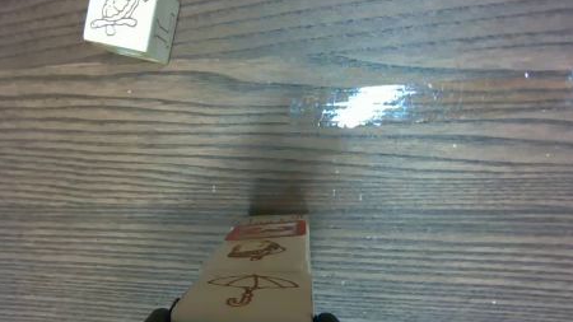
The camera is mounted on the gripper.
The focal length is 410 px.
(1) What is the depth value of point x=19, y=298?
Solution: Around 21.3 cm
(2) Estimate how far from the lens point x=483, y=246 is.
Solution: Around 20.0 cm
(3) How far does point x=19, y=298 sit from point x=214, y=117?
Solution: Around 14.8 cm
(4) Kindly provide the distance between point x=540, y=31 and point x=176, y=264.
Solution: Around 20.4 cm
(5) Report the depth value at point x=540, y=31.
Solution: Around 19.6 cm
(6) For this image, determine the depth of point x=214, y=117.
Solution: Around 20.5 cm
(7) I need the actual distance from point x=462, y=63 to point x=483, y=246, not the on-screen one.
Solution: Around 8.6 cm
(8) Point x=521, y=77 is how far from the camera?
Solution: Around 19.7 cm
